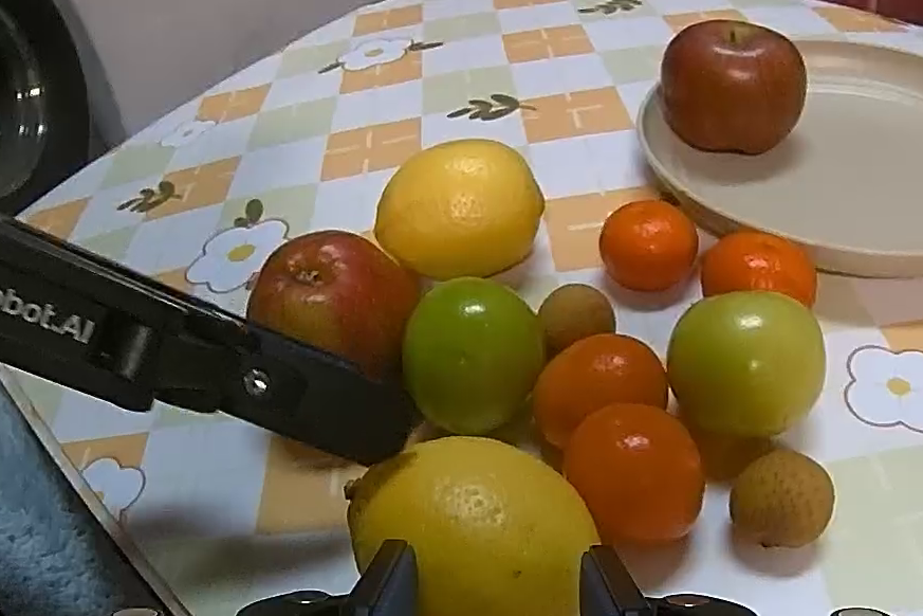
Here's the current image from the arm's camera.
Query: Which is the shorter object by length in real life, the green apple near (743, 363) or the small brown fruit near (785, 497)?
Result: small brown fruit
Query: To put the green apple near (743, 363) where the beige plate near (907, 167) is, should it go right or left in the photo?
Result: right
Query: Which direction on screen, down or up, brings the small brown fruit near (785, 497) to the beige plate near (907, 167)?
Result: up
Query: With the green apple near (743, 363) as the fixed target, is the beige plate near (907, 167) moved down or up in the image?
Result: down
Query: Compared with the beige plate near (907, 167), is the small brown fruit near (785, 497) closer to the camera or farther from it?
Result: closer
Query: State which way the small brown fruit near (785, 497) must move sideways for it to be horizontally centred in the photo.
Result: left
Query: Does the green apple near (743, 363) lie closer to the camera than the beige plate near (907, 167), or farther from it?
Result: closer
